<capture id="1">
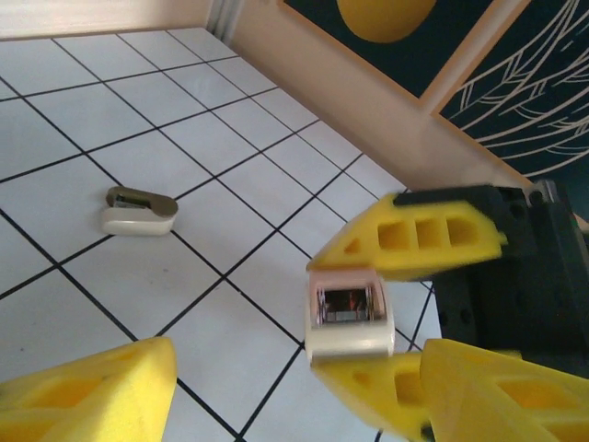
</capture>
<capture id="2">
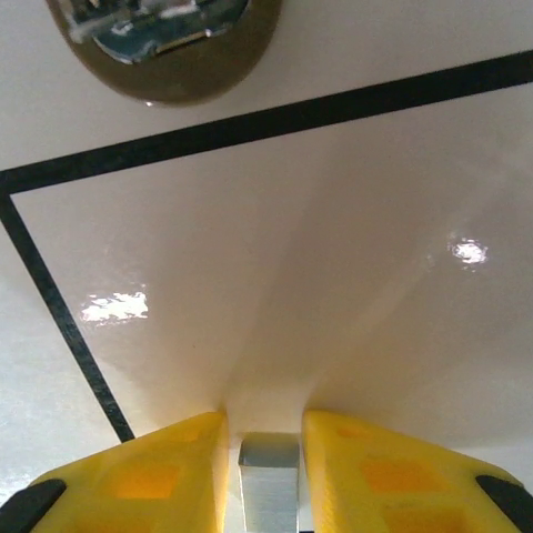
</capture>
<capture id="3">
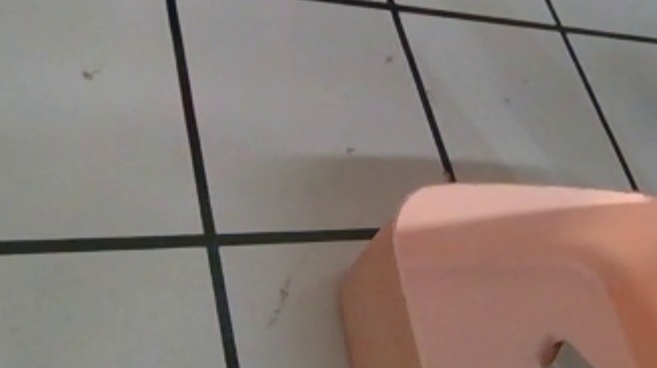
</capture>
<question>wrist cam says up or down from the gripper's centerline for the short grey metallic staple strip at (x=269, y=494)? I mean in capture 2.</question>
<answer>The gripper should go down.</answer>
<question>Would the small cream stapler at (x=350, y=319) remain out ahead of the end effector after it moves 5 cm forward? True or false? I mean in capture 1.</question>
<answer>False.</answer>
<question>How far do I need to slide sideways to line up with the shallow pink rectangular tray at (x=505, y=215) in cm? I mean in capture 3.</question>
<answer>Estimate: 6.3 cm to the right.</answer>
